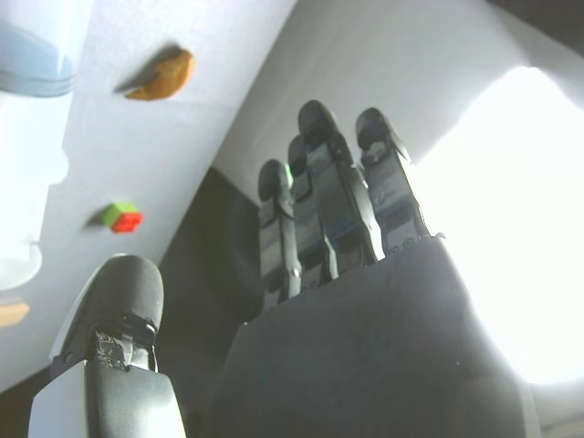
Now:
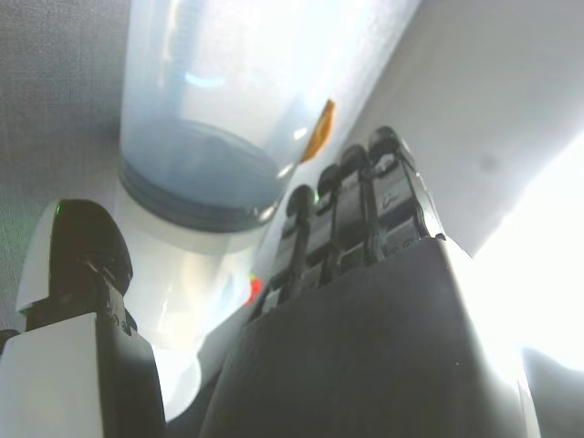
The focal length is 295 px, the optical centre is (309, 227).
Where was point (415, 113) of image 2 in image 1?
[319, 99]
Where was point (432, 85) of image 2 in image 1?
[333, 76]
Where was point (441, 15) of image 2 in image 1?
[341, 16]
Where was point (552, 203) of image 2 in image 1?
[425, 194]
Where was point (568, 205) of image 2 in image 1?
[438, 197]
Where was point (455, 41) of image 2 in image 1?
[352, 40]
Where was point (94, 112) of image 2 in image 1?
out of view
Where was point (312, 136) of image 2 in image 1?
[169, 79]
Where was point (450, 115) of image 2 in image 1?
[347, 105]
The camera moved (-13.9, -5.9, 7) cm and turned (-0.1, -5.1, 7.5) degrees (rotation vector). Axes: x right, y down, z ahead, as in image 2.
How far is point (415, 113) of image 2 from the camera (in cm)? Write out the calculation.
Same point in image 1: (319, 99)
Lens distortion: small
With the camera's turn undone = (319, 99) rotated by (0.1, 5.1, -7.5) degrees = (328, 96)
Shift in x = 328 − 415 = -87 px
Pixels from centre = 328 − 309 = 19 px
Depth = (focal length × move right − pixels from centre × move ahead) / shift = (295 × (-13.9) − 19 × 7) / (-87) = (-4100.5 − 133) / (-87) = -4233.5 / (-87) = 48.7 cm
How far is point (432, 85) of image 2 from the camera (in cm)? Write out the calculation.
Same point in image 1: (333, 76)
Lens distortion: small
With the camera's turn undone = (333, 76) rotated by (0.1, 5.1, -7.5) degrees = (339, 71)
Shift in x = 339 − 432 = -93 px
Pixels from centre = 339 − 309 = 30 px
Depth = (focal length × move right − pixels from centre × move ahead) / shift = (295 × (-13.9) − 30 × 7) / (-93) = (-4100.5 − 210) / (-93) = -4310.5 / (-93) = 46.3 cm
